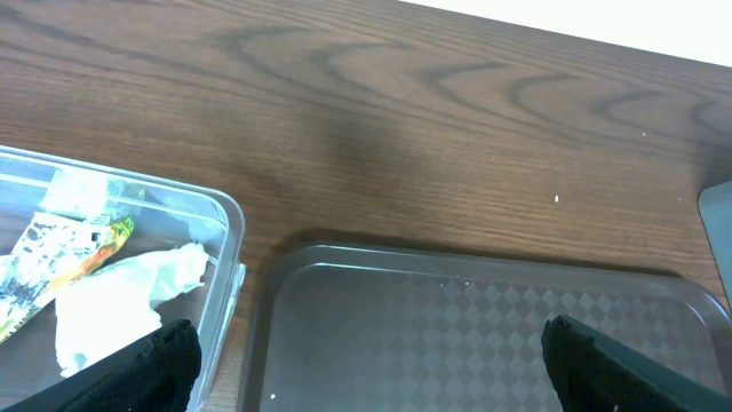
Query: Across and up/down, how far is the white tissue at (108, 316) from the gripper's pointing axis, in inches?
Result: Left 6.3in; down 3.5in
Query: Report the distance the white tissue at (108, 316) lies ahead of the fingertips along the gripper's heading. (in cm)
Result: 10.3cm
